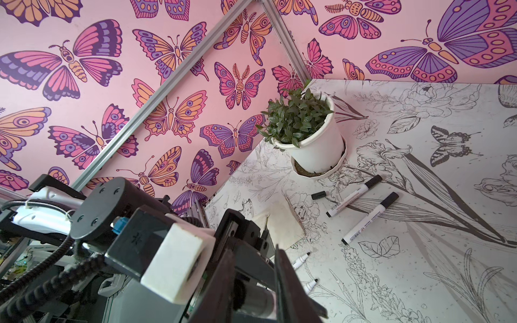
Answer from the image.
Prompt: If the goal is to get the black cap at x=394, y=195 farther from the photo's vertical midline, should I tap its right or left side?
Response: left

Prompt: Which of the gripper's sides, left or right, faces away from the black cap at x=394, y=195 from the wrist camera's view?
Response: left

